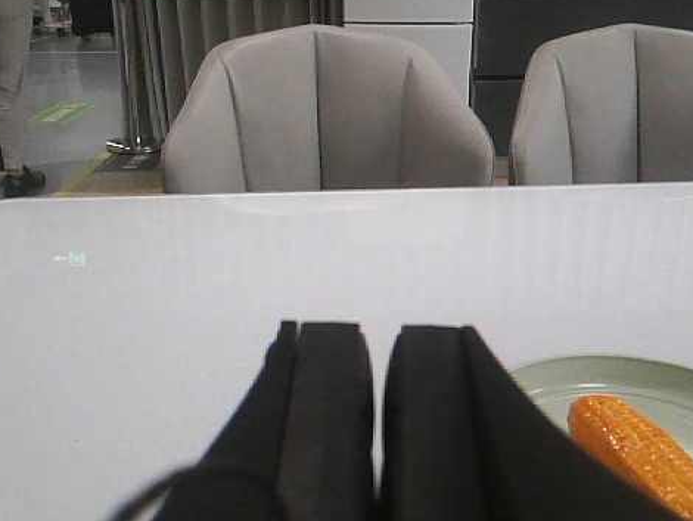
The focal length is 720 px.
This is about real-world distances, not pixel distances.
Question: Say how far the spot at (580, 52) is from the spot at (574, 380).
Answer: approx 0.863m

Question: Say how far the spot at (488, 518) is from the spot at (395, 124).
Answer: approx 1.084m

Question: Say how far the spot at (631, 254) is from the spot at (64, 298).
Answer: approx 0.515m

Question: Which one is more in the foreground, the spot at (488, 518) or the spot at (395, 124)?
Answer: Looks like the spot at (488, 518).

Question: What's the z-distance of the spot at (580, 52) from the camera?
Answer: It's about 1.169m away.

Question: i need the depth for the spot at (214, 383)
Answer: Around 0.497m.

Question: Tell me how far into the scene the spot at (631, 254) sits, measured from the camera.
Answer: Close to 0.688m.

